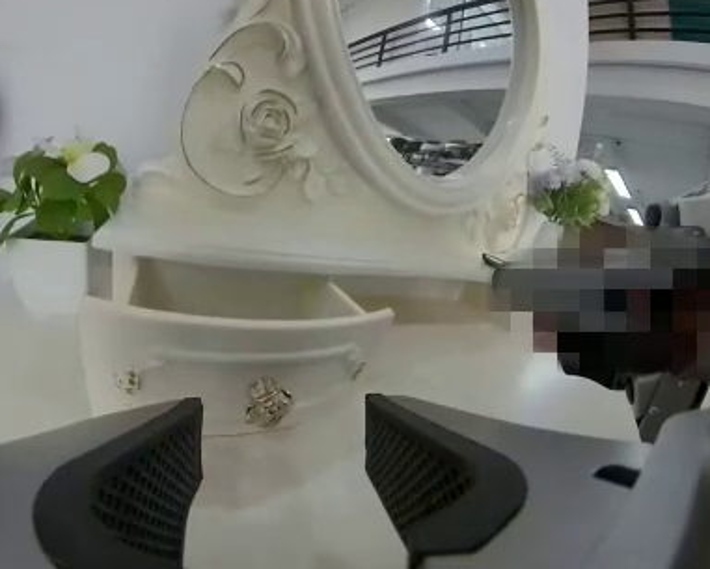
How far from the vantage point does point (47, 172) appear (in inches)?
3.80

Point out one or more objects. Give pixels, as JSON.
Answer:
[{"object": "mirror", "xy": [431, 23]}, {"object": "small metal knob", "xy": [267, 405]}]

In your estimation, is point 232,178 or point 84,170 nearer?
point 84,170

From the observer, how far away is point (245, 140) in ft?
0.757

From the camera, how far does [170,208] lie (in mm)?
226

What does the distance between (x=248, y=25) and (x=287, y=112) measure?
9.6 cm

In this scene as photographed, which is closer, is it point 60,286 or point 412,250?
point 60,286

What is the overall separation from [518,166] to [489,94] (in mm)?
3003

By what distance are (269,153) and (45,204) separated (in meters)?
0.198

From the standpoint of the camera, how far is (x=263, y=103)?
0.223m

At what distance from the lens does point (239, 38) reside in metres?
0.191

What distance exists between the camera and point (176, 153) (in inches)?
8.06

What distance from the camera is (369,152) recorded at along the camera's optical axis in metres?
0.312

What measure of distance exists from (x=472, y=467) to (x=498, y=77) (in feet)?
11.495

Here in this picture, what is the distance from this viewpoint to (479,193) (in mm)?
474

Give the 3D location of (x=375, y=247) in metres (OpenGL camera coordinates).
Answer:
(0.029, 0.051, -0.392)

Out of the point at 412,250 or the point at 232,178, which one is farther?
the point at 412,250

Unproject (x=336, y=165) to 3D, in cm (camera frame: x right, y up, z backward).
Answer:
(-1.8, 13.8, -31.1)
